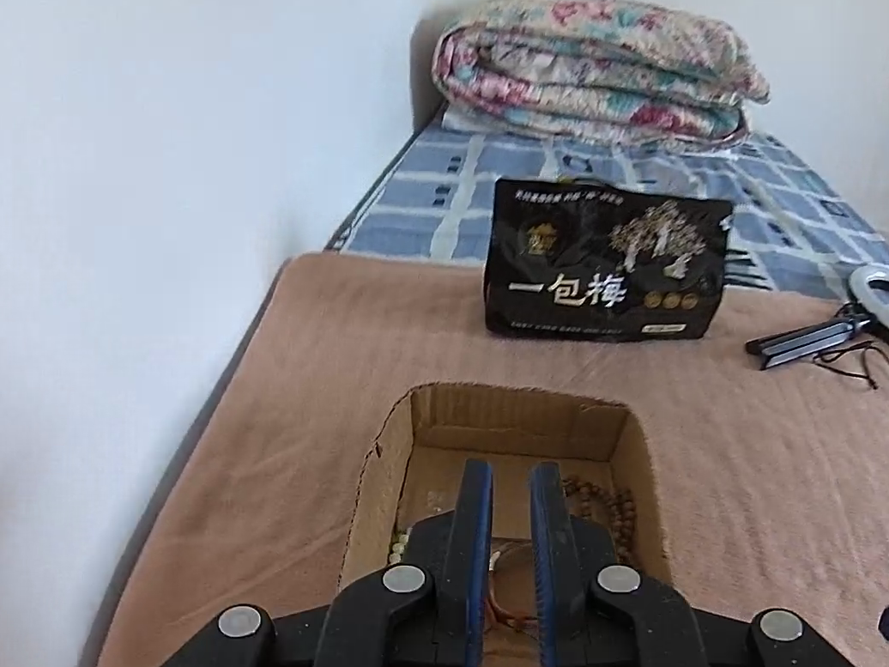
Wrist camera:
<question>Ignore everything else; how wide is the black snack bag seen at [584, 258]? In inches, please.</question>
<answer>5.9 inches.</answer>
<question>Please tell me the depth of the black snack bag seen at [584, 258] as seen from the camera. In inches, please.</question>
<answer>18.9 inches.</answer>
